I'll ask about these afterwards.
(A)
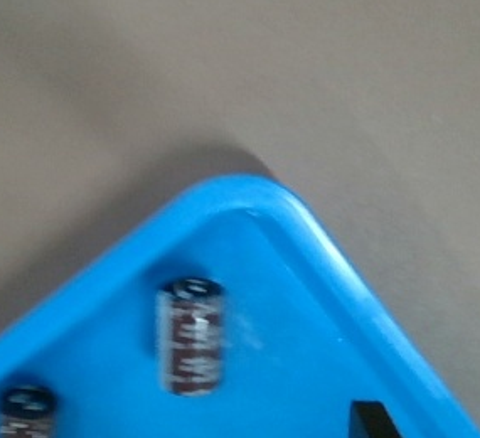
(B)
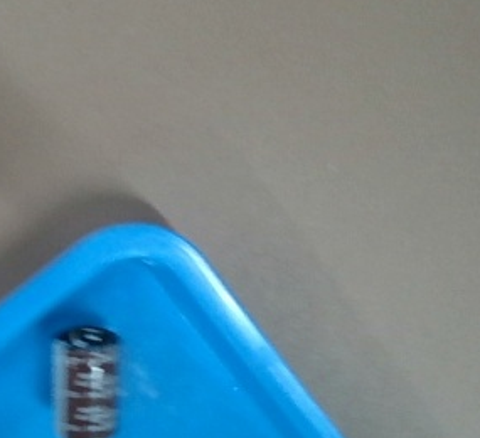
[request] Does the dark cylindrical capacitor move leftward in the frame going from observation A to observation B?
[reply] Yes.
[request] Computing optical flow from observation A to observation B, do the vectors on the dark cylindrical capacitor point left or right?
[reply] Left.
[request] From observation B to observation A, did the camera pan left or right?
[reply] Left.
